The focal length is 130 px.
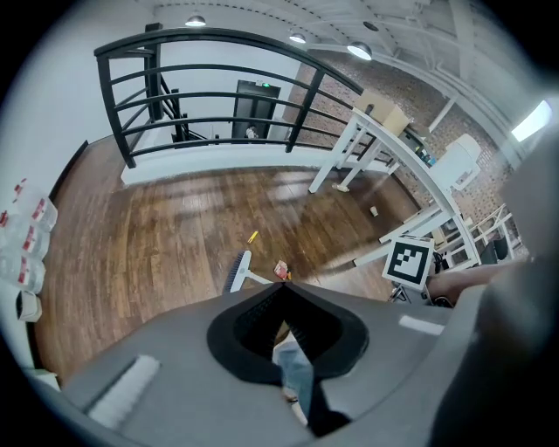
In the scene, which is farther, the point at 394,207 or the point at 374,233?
the point at 394,207

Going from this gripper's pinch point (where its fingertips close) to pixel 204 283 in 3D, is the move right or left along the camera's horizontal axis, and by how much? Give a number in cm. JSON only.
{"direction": "left", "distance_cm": 39.4}

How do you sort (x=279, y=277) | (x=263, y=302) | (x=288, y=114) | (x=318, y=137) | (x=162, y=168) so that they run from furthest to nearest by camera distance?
(x=288, y=114) > (x=318, y=137) > (x=162, y=168) > (x=279, y=277) > (x=263, y=302)

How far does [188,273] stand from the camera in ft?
1.902

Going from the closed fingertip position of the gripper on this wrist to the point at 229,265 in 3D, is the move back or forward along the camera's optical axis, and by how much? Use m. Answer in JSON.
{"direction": "forward", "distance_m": 0.562}

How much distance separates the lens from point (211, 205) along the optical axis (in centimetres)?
83.1

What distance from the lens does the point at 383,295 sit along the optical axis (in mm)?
836

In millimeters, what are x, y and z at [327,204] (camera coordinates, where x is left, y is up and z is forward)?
(-447, 140, 1187)

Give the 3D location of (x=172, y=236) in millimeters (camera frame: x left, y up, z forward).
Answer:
(630, -97, 645)

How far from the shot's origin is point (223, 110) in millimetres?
3837

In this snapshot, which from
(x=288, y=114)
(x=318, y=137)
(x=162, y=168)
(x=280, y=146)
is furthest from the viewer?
(x=288, y=114)

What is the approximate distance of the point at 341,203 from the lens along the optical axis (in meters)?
1.259

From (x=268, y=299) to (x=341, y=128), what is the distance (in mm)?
4850

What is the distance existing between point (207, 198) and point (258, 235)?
0.448 metres

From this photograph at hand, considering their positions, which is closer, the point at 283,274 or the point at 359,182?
the point at 283,274

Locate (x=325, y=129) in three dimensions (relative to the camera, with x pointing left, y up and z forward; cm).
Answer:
(-157.7, 314.7, 395.0)

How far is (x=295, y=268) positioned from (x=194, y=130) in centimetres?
568.6

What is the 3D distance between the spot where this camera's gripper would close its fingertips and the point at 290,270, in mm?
701

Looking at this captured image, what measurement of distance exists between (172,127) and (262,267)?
375.7 cm

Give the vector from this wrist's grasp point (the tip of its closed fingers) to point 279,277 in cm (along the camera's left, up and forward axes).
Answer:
(1.4, -27.8, 61.1)

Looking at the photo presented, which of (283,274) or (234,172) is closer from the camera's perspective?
(283,274)

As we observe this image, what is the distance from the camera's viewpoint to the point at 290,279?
28.68 inches

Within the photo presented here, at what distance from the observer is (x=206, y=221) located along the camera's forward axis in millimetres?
763

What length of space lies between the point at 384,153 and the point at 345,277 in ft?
8.505

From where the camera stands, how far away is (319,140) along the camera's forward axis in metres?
4.257

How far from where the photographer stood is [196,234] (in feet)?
2.302

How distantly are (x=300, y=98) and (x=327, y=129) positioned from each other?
7.319ft
